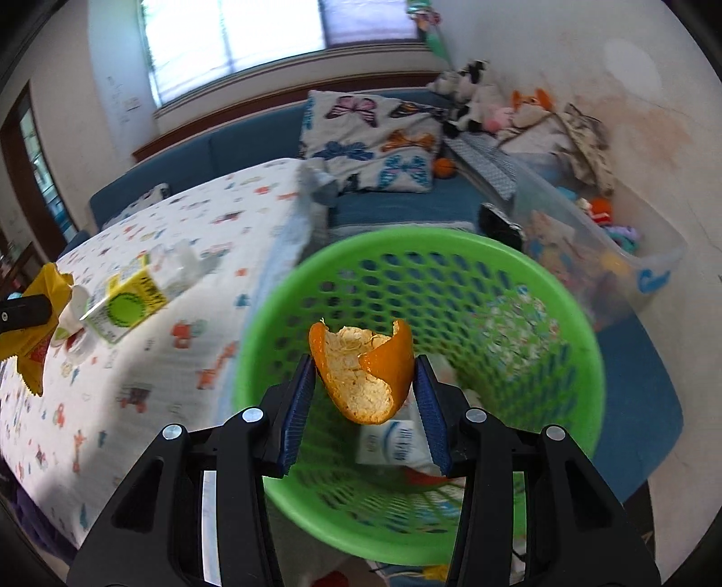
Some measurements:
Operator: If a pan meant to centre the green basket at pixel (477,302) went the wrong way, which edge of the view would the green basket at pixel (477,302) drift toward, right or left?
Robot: right
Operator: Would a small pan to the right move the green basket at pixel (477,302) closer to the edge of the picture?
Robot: no
